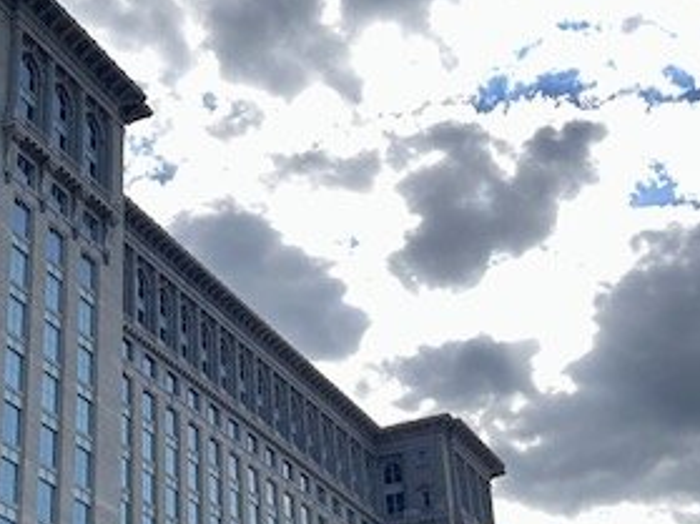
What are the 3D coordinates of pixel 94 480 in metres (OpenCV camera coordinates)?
(-13.59, 11.63, 73.66)

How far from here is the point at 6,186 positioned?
73.0 meters

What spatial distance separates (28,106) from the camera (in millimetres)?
78778

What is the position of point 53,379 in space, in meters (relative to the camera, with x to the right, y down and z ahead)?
(-15.52, 6.15, 72.67)

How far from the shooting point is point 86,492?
239 feet

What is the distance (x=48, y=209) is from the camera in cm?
7669

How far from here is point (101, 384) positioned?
76.7 m

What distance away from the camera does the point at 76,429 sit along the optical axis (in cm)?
7318

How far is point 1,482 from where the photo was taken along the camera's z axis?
65536 millimetres

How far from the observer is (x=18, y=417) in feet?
225

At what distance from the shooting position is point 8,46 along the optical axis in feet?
254
